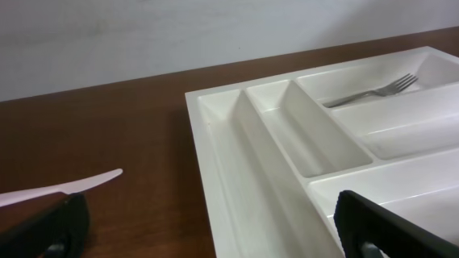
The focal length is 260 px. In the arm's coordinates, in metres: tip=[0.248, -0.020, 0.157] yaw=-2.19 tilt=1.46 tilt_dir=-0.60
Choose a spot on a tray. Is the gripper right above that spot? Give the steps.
Tray: at (353, 142)
Spot straight below the gripper: below the picture
Offset right in the picture ≈ 0.140 m
Offset up in the picture ≈ 0.162 m
Picture right, in the arm's axes = (cos(yaw), sin(yaw)) = (cos(-2.19), sin(-2.19)) = (-0.580, -0.814)
Picture up, in the arm's axes = (-sin(yaw), cos(yaw)) = (0.814, -0.580)
Move = offset right × picture right + offset up × picture up = 0.140 × (-0.580, -0.814) + 0.162 × (0.814, -0.580) = (0.051, -0.208) m
Target = tip + move = (0.248, -0.020) + (0.051, -0.208) = (0.299, -0.228) m
Distance to move = √(0.051² + (-0.208)²) = 0.214 m
Lined up (within 0.02 m)? 0.214 ≥ 0.02, so no
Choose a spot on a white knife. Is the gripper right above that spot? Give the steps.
White knife: at (0, 200)
Spot straight below the gripper: below the picture
Offset right in the picture ≈ -0.299 m
Offset up in the picture ≈ 0.159 m
Picture right, in the arm's axes = (cos(yaw), sin(yaw)) = (cos(-2.19), sin(-2.19)) = (-0.580, -0.814)
Picture up, in the arm's axes = (-sin(yaw), cos(yaw)) = (0.814, -0.580)
Move = offset right × picture right + offset up × picture up = -0.299 × (-0.580, -0.814) + 0.159 × (0.814, -0.580) = (0.303, 0.151) m
Target = tip + move = (0.248, -0.020) + (0.303, 0.151) = (0.551, 0.131) m
Distance to move = √(0.303² + 0.151²) = 0.339 m
Lined up (within 0.02 m)? 0.339 ≥ 0.02, so no
